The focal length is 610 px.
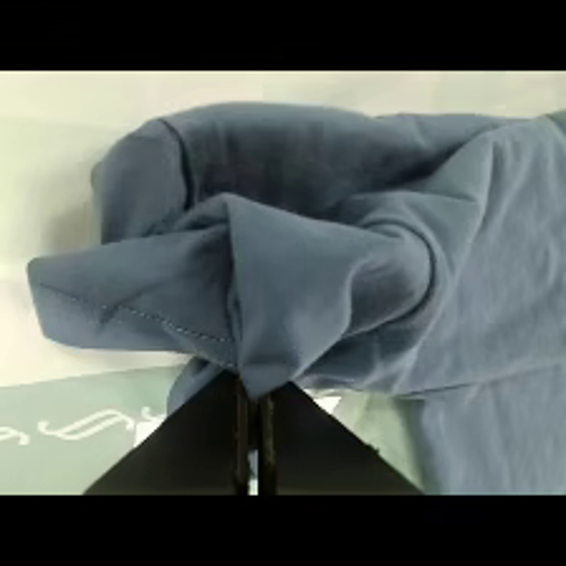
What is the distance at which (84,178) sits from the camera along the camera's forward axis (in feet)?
0.571

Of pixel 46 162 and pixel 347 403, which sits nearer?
pixel 46 162

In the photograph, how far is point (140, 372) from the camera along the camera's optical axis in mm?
209

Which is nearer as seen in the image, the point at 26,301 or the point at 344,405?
the point at 26,301

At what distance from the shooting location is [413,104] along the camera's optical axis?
23.0cm

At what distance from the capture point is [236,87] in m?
0.188

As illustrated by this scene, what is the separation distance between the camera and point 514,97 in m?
0.259

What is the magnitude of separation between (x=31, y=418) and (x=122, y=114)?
0.099 metres

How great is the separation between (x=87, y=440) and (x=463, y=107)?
0.633ft

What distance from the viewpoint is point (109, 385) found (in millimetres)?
205

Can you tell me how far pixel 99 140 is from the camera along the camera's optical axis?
0.172m

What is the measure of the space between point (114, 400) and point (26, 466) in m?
0.035

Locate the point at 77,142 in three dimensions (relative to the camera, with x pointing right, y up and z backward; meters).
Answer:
(-0.052, 0.042, -0.169)

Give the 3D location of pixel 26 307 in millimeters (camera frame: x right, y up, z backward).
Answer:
(-70, -4, -179)

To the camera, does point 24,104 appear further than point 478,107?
No

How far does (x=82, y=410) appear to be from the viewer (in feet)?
0.664

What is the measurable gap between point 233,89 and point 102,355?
0.095 m

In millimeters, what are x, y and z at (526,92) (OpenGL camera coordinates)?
(112, 86, -259)

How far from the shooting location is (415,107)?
23.1 cm

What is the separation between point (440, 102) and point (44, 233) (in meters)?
0.158

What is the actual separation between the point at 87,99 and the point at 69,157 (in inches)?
0.65
